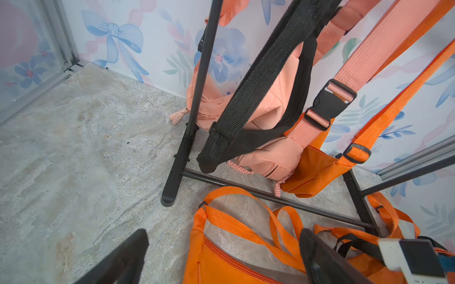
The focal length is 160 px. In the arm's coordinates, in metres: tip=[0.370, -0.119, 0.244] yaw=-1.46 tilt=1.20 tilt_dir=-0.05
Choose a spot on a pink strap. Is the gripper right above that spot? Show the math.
Pink strap: pixel (406, 13)
Spot straight below the gripper: (173, 268)
Error right in the picture ≈ 0.165 m
Error up in the picture ≈ 0.190 m
Picture right, in the arm's axes = (cos(yaw), sin(yaw)) = (cos(-1.46), sin(-1.46)) = (0.111, -0.994)
Picture up, in the arm's axes = (-sin(yaw), cos(yaw)) = (0.994, 0.111)
Move = error right × picture right + error up × picture up = 0.165 × (0.111, -0.994) + 0.190 × (0.994, 0.111) = (0.207, -0.143) m
Target = tip + move = (0.370, -0.119) + (0.207, -0.143) = (0.577, -0.262) m
Distance to move = √(0.207² + (-0.143)²) = 0.252 m
Lined up (within 0.02 m)? 0.252 ≥ 0.02, so no
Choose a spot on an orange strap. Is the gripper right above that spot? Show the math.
Orange strap: pixel (365, 137)
Spot straight below the gripper: (173, 268)
Error right in the picture ≈ 0.188 m
Error up in the picture ≈ 0.115 m
Picture right, in the arm's axes = (cos(yaw), sin(yaw)) = (cos(-1.46), sin(-1.46)) = (0.111, -0.994)
Picture up, in the arm's axes = (-sin(yaw), cos(yaw)) = (0.994, 0.111)
Move = error right × picture right + error up × picture up = 0.188 × (0.111, -0.994) + 0.115 × (0.994, 0.111) = (0.135, -0.174) m
Target = tip + move = (0.370, -0.119) + (0.135, -0.174) = (0.505, -0.293) m
Distance to move = √(0.135² + (-0.174)²) = 0.220 m
Lined up (within 0.02 m)? 0.220 ≥ 0.02, so no
